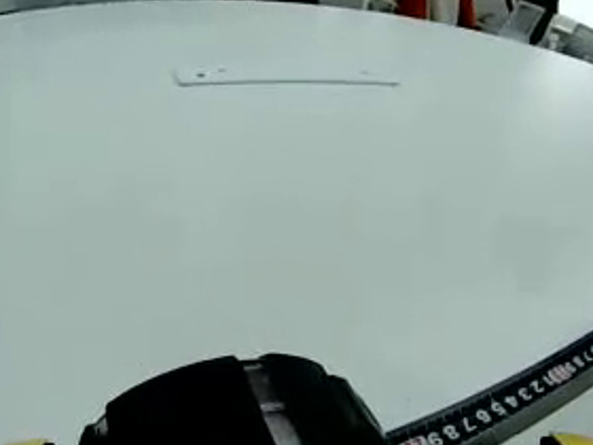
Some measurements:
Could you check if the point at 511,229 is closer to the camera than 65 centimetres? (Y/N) Y
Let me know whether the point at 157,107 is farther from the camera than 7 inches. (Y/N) Y
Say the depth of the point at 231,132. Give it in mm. 374 millimetres
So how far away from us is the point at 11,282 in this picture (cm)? 21 centimetres
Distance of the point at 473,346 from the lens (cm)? 22 centimetres
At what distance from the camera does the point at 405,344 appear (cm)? 21 centimetres
